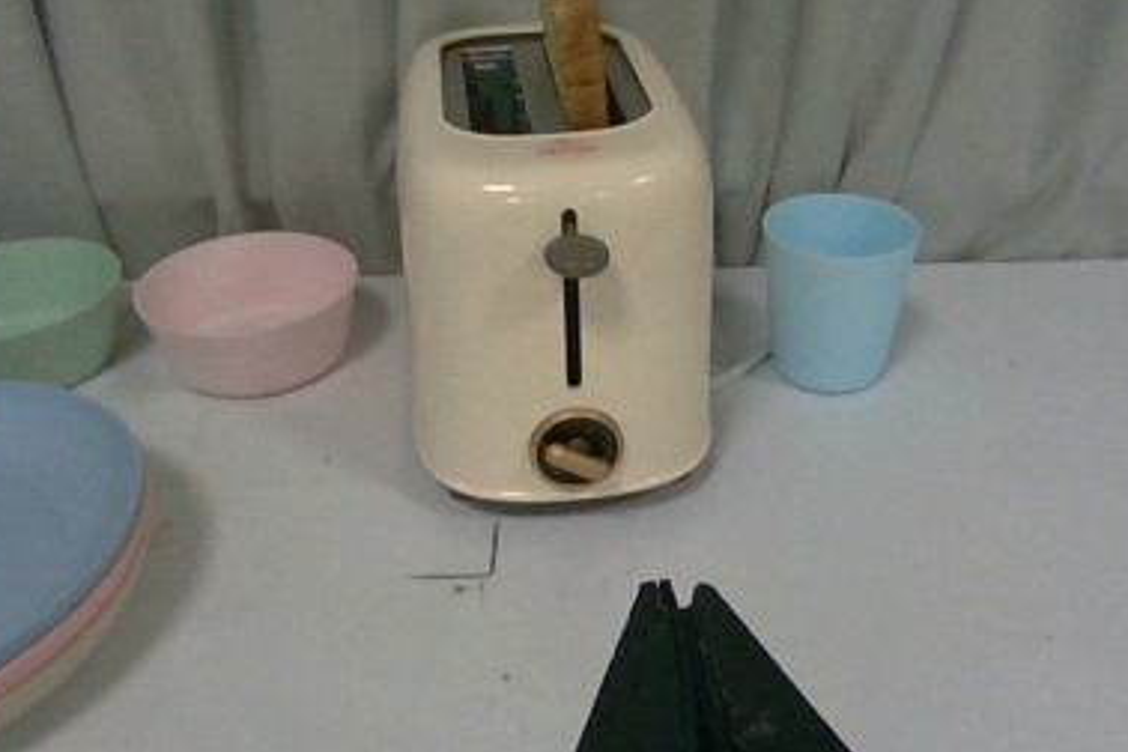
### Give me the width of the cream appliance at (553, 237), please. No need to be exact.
About 0.12 m.

